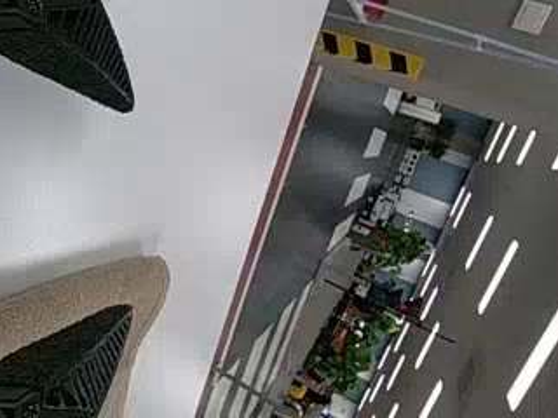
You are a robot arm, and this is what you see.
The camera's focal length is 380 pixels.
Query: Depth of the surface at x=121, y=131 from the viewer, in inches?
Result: 10.3 inches
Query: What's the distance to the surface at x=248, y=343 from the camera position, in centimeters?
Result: 439.0 centimeters
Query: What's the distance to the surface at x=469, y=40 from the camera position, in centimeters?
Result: 170.6 centimeters
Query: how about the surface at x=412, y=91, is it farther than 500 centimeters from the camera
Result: No
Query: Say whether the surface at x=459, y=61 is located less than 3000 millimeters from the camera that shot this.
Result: Yes
